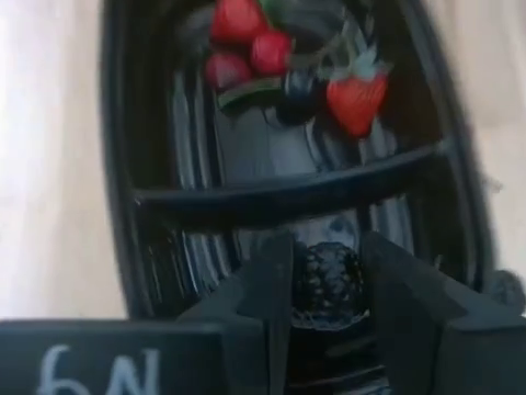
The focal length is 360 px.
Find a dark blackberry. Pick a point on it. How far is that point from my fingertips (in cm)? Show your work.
Where the fingertips would meet: pixel (322, 256), depth ≈ 10.9 cm
Dark blackberry: pixel (324, 282), depth ≈ 9.7 cm
Forward = object depth - fingertip depth = 9.7 - 10.9 = -1.2 cm
Right of the fingertips ≈ 0.0 cm
Down from the fingertips ≈ 0.5 cm
Total distance = √(forward² + right² + down²) = √((-1.2)² + 0.0² + 0.5²) = 1.3 cm
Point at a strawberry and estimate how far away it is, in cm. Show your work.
Location: (356, 98)
Opposite edges: (333, 114), (387, 80)
Size in pixels = √((387 - 333)² + (114 - 80)²) = 64 px
Physical size ≈ 3.3 cm
Depth = focal length · physical size / size in pixels = 360 · 3.3 / 64 = 18.6 cm
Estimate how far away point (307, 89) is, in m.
0.192
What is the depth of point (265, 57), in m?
0.193
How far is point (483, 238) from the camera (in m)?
0.147
